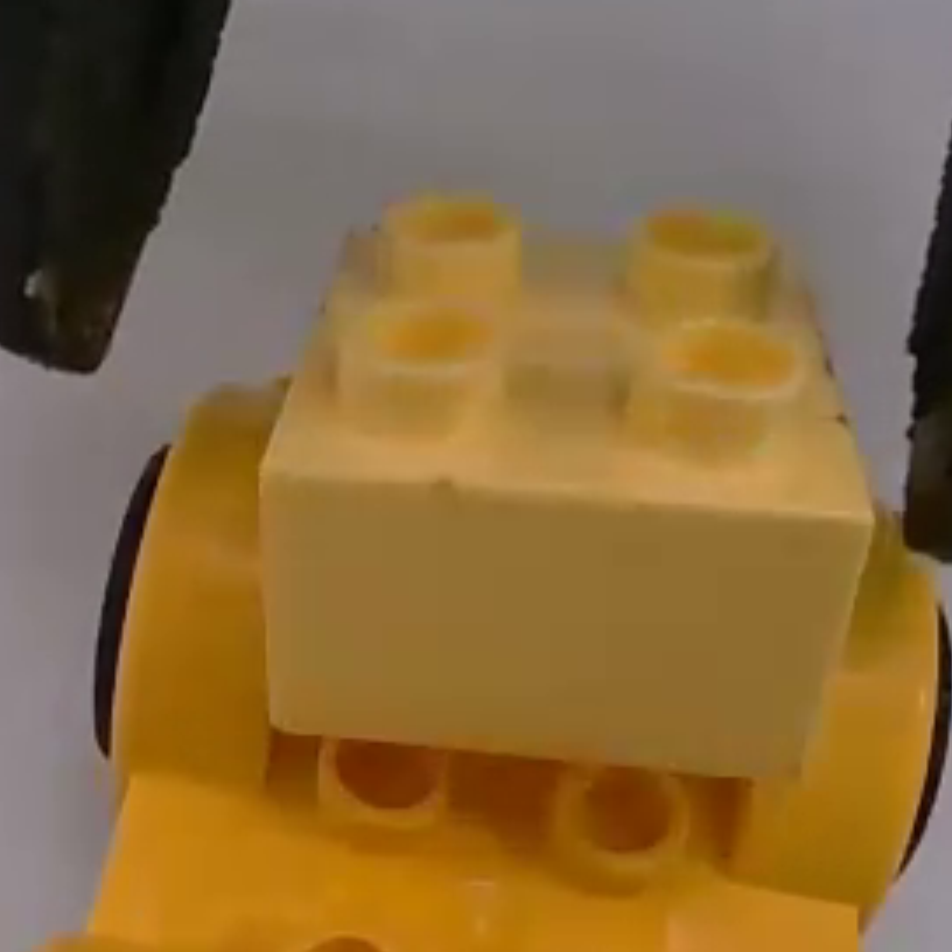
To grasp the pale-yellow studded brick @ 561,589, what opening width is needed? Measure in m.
0.033 m
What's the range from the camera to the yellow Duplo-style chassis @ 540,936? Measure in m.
0.091 m
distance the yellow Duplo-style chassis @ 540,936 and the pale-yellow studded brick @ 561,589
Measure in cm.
2.7 cm
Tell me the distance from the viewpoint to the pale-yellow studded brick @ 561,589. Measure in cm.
7.8 cm
